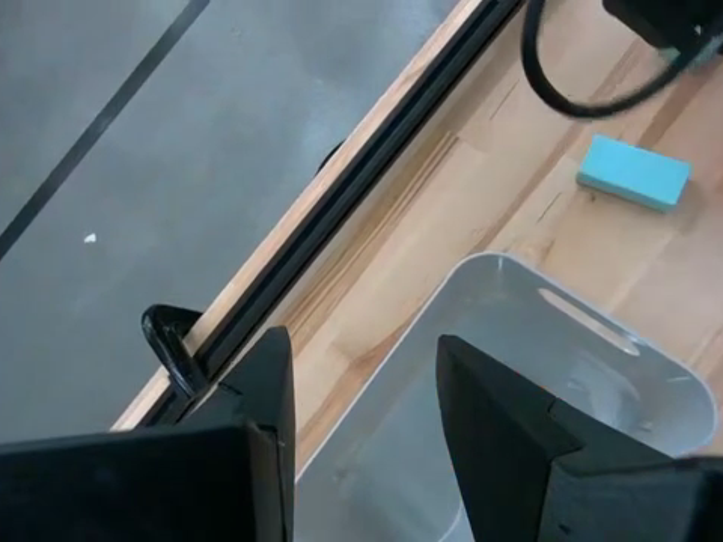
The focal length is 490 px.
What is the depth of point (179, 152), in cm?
155.1
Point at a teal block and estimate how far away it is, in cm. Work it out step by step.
Location: (624, 170)
Opposite edges: (626, 197), (642, 150)
Apparent size = √((642 - 626)² + (197 - 150)²) = 50 px
Actual size ≈ 3.2 cm
Depth = focal length · actual size / apparent size = 490 · 3.2 / 50 = 31.4 cm
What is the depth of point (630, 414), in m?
0.290
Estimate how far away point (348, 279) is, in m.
0.361
